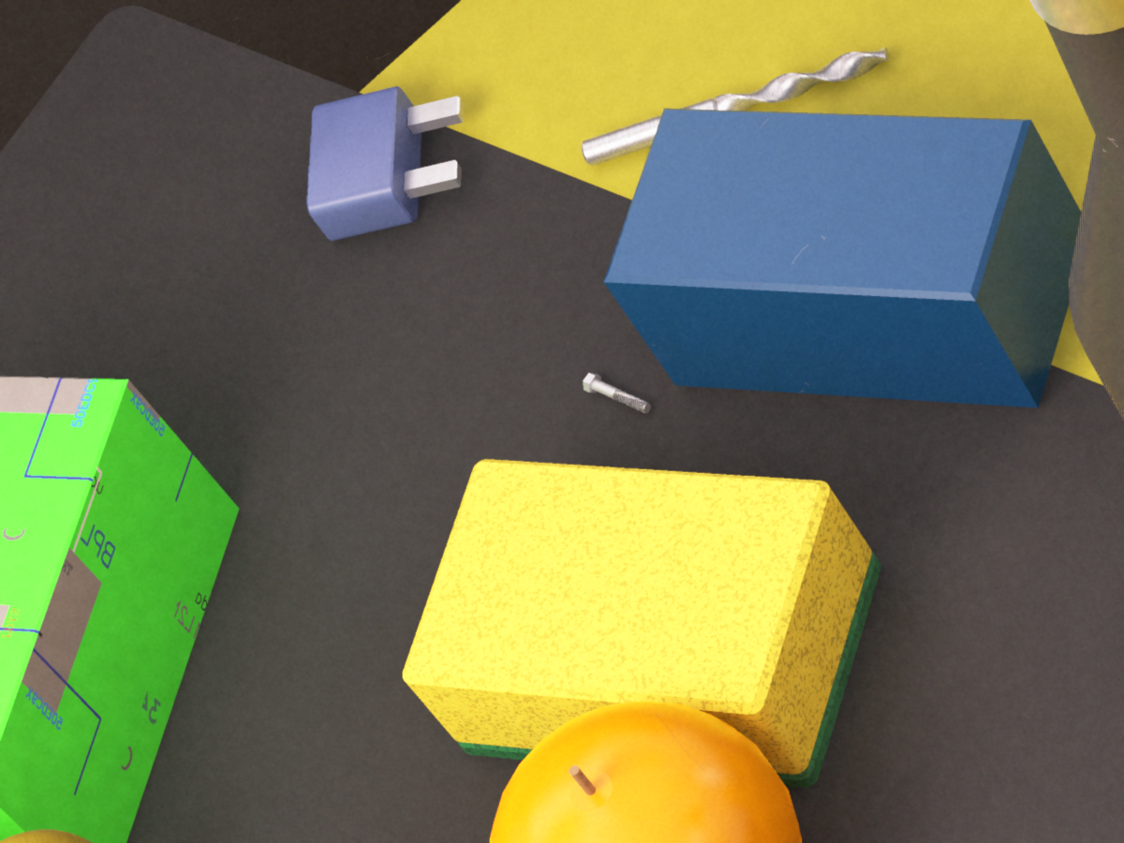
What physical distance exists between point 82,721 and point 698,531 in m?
0.17

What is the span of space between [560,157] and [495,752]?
187 mm

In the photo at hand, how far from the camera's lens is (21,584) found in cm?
120.6

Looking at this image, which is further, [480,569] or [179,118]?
[179,118]

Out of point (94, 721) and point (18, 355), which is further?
point (18, 355)

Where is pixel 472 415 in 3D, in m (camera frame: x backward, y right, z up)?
(-1.267, -0.024, 0.002)

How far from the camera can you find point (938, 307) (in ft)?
3.82

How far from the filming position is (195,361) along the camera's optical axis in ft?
4.32

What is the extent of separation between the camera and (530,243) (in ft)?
4.24

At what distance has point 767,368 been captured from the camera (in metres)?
1.22

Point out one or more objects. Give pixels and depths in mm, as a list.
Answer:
- sponge [643, 606]: 1160 mm
- bolt [613, 392]: 1247 mm

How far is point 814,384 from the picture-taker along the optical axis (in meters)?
1.22

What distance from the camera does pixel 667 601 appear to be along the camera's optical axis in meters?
1.16

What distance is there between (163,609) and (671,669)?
16.5 cm

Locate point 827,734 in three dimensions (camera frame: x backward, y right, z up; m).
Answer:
(-1.165, 0.065, -0.076)

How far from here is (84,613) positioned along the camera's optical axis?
3.986 feet

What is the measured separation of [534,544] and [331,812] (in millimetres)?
92

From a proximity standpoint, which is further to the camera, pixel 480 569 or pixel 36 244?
pixel 36 244
